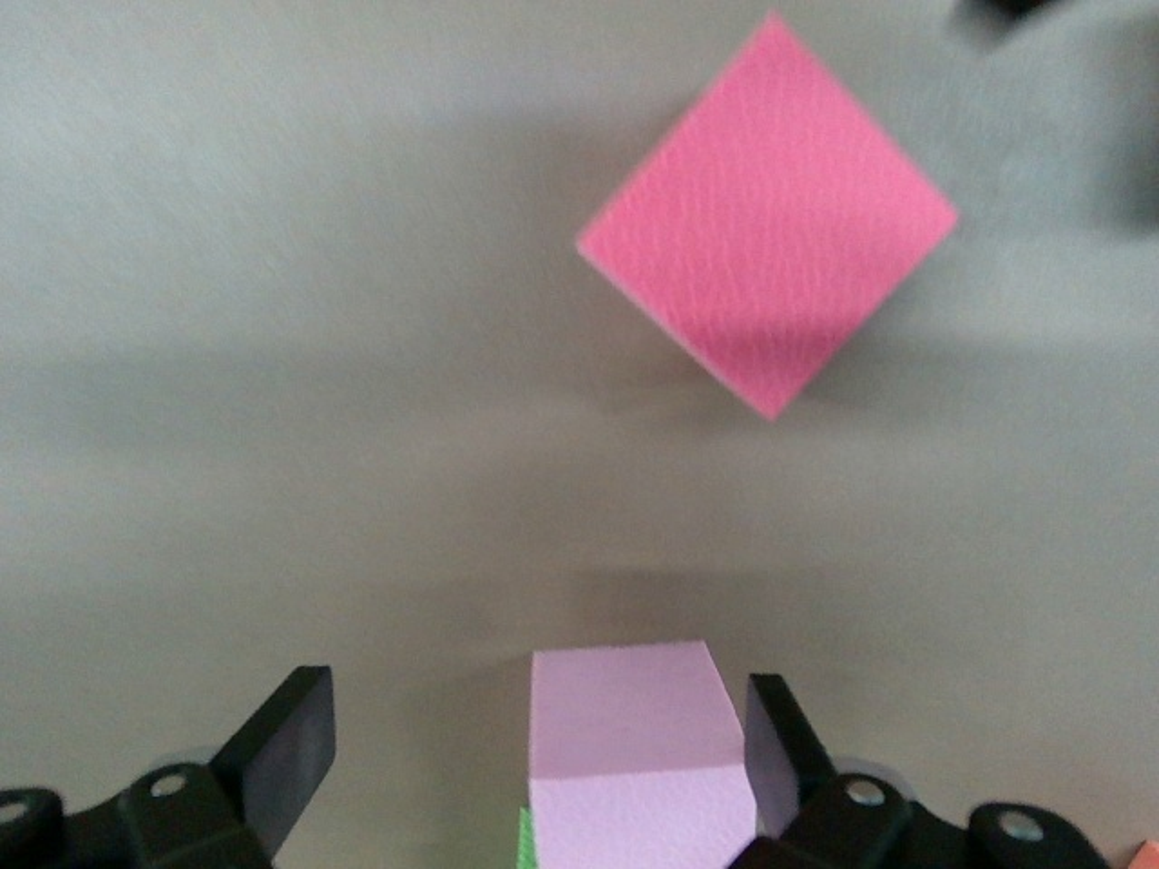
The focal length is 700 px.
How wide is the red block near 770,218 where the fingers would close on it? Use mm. ~60mm
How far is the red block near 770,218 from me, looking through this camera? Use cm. ~14.8cm
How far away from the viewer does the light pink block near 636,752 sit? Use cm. ~18.1cm
